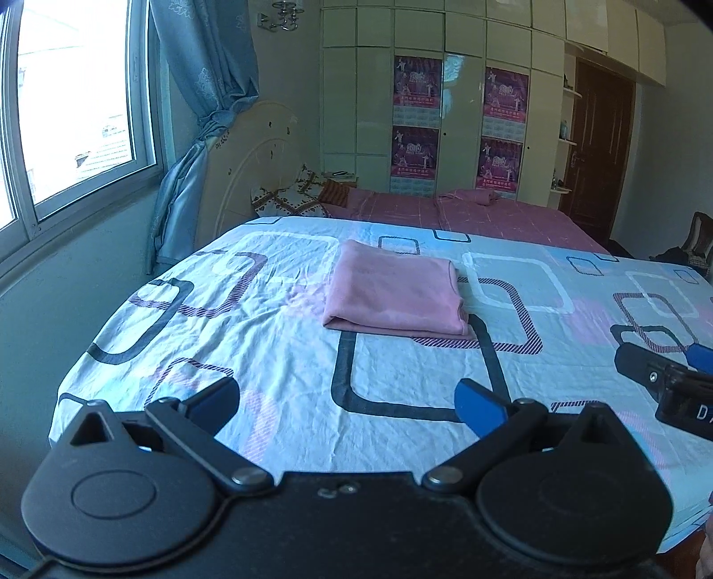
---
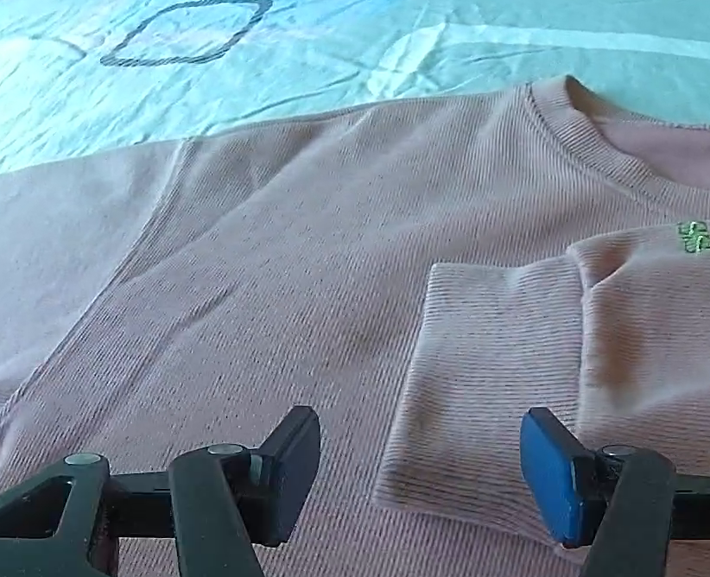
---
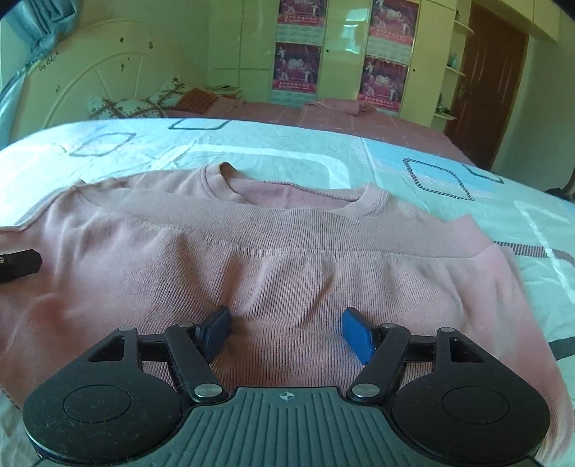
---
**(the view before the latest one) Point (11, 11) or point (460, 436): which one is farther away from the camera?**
point (11, 11)

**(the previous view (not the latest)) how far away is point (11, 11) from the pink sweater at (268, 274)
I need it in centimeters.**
around 51.9 cm

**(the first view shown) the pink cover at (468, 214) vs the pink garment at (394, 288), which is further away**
the pink cover

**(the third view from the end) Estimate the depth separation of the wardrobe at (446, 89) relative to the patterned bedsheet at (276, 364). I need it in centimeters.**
around 175.5 cm

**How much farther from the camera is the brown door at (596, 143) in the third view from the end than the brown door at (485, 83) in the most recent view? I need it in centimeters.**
56.8 cm

